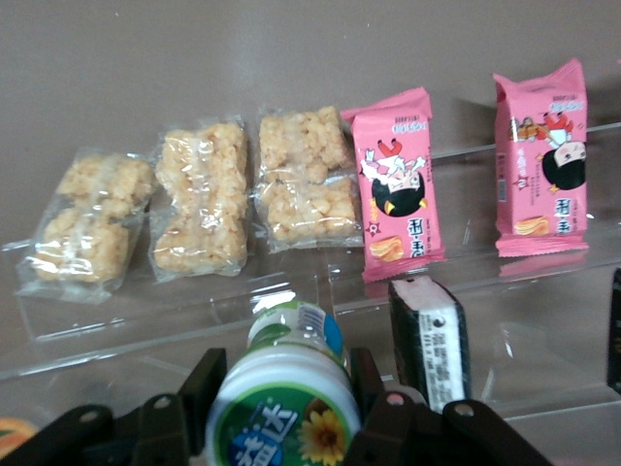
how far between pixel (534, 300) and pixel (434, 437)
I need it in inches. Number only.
10.3
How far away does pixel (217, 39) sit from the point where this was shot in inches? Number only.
11.6
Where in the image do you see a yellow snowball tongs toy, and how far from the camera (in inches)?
no yellow snowball tongs toy in this image
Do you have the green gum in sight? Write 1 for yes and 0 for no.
1
